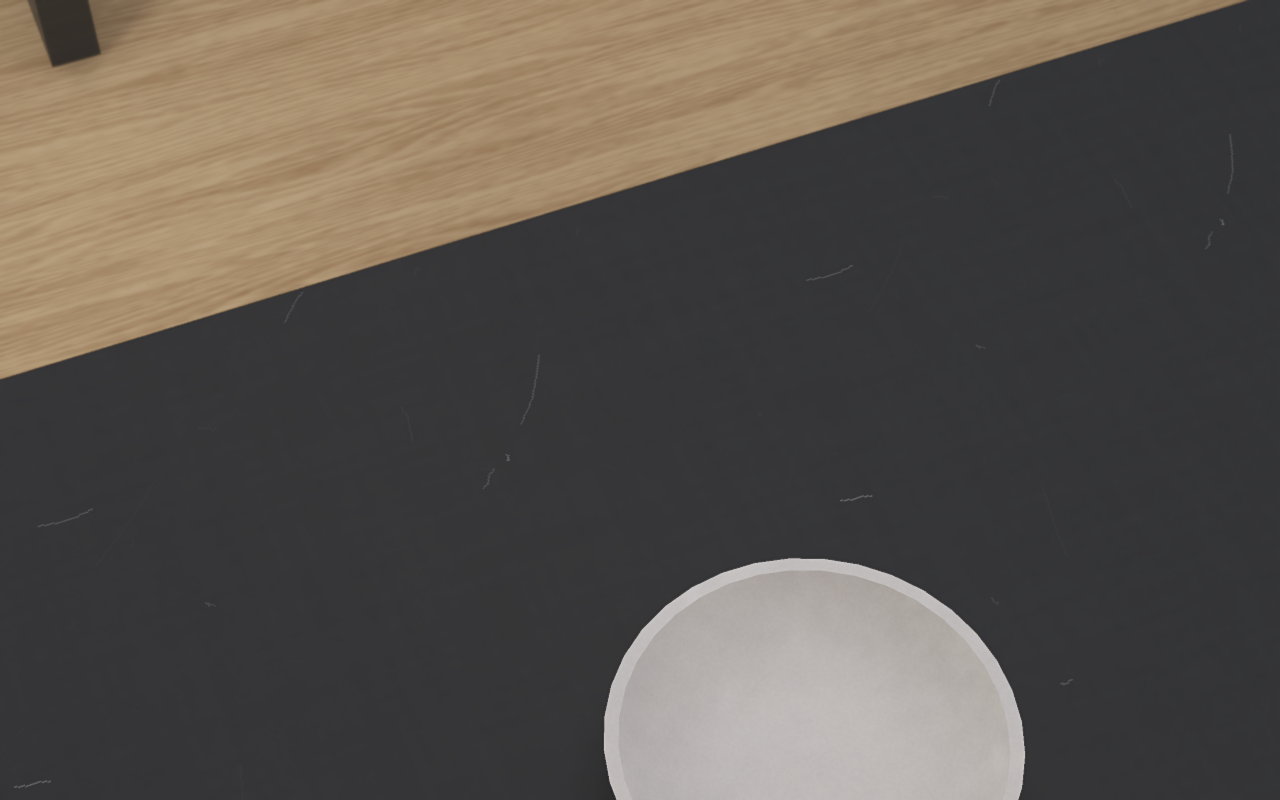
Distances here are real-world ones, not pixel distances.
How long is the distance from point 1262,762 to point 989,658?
66mm

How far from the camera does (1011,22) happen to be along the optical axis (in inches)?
64.77

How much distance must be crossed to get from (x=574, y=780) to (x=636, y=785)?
23 mm

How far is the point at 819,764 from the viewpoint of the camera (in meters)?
0.499

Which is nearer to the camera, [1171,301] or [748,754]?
[748,754]

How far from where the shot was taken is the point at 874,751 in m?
0.501

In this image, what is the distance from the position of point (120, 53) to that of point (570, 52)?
1.015 ft

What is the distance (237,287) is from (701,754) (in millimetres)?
1039

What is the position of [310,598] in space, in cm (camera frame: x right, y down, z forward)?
(-7.4, 4.5, 52.7)

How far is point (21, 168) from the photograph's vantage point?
5.088 feet

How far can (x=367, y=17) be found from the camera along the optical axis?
1.639 m

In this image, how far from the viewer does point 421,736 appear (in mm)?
506

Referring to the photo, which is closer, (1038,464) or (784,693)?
(784,693)

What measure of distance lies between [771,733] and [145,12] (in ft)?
4.080

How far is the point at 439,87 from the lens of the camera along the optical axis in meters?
1.600

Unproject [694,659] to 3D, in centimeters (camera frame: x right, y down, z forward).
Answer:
(1.2, 5.6, 50.5)

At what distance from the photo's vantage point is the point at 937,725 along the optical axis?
0.501 meters

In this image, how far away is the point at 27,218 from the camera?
5.003 feet

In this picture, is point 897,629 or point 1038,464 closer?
point 897,629

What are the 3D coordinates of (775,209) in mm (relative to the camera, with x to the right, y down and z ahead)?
(34, -48, 598)

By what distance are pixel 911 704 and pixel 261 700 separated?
0.141m
